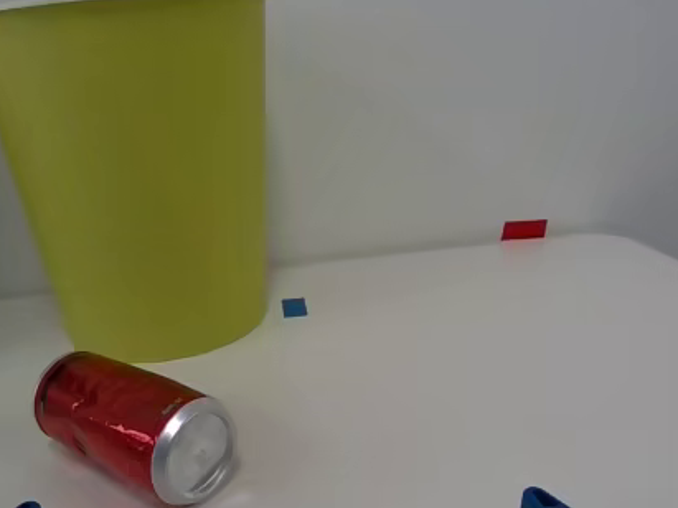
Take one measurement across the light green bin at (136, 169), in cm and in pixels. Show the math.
Physical span ~ 16.9 cm
Opposite edges: (15, 184), (265, 172)
Span in the image = sqrt((265 - 15)**2 + (184 - 172)**2) = 250 px
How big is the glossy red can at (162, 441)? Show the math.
Physical span ~ 11.2 cm
Opposite edges: (38, 387), (231, 472)
Span in the image = sqrt((231 - 38)**2 + (472 - 387)**2) = 211 px
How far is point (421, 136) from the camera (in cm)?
58.3
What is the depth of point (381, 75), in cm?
55.5
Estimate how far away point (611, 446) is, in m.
0.323
